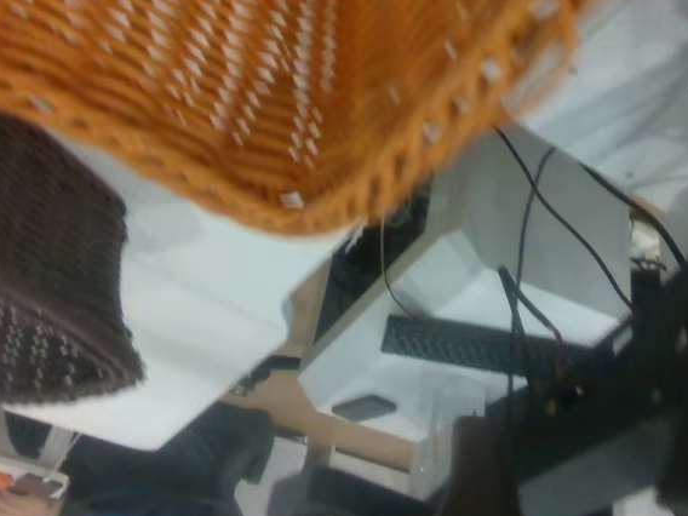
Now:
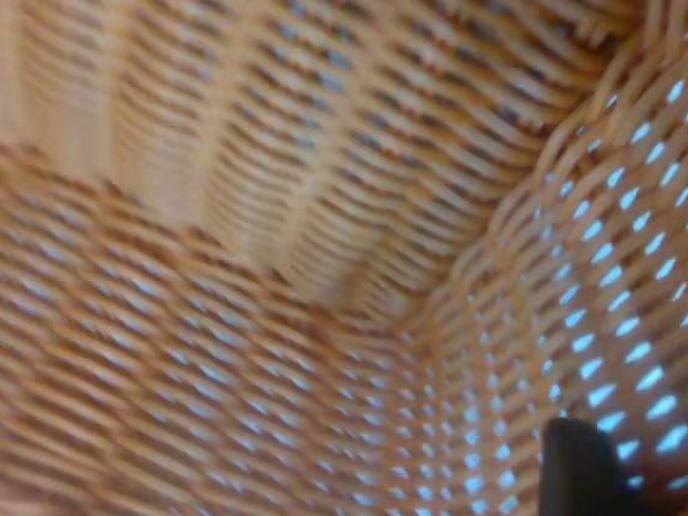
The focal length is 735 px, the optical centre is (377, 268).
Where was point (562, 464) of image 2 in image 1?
on the gripper
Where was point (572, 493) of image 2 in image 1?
on the gripper
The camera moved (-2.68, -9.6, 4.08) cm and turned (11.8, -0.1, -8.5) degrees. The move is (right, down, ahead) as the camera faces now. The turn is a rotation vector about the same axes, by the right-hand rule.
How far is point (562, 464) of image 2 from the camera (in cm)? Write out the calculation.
Match in image 1: it moves with the camera, so can't triangulate
Depth by eye ≈ 11.0 cm
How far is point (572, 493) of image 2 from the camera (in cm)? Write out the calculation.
Match in image 1: it moves with the camera, so can't triangulate
Depth by eye ≈ 10.0 cm
